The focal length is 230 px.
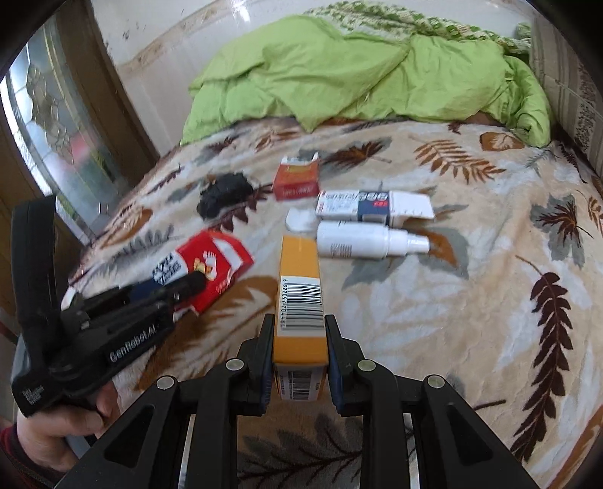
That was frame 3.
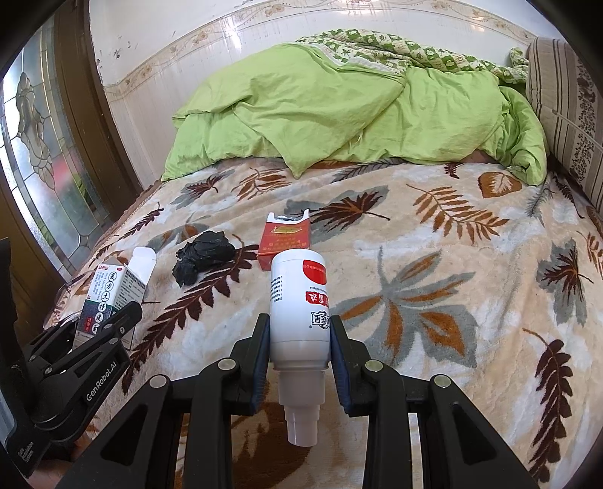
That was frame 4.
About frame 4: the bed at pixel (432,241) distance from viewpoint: 23.7 centimetres
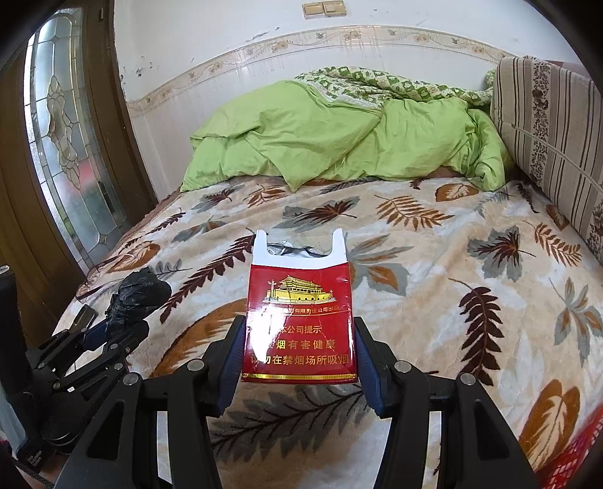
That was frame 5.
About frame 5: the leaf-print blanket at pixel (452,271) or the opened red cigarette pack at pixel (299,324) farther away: the leaf-print blanket
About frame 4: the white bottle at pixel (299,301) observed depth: 10.7 centimetres
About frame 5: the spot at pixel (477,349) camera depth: 16.3 centimetres
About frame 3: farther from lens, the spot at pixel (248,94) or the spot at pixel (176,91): the spot at pixel (176,91)
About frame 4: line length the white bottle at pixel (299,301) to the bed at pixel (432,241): 20.9 centimetres
